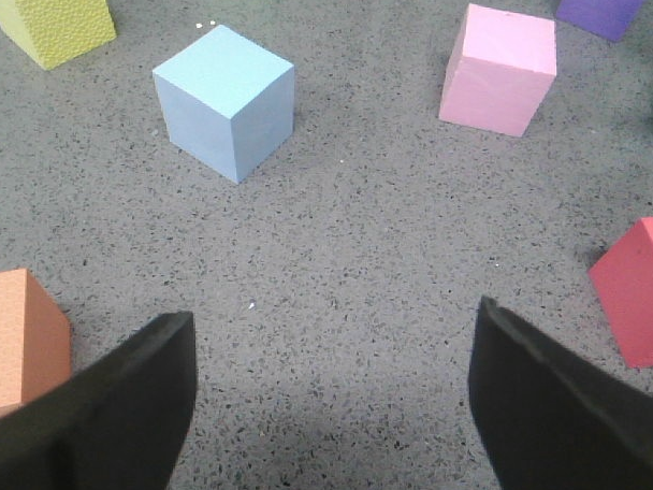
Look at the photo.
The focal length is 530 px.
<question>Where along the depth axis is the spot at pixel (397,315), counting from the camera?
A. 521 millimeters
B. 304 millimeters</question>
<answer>B</answer>
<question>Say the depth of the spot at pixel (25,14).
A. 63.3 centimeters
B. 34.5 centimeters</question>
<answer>B</answer>
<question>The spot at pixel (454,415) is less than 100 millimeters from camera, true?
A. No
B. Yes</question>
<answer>A</answer>
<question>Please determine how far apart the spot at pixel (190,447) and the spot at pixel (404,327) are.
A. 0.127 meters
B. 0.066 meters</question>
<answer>A</answer>
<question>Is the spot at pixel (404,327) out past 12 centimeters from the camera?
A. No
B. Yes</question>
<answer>B</answer>
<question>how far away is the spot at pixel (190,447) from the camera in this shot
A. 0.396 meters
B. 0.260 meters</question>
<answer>B</answer>
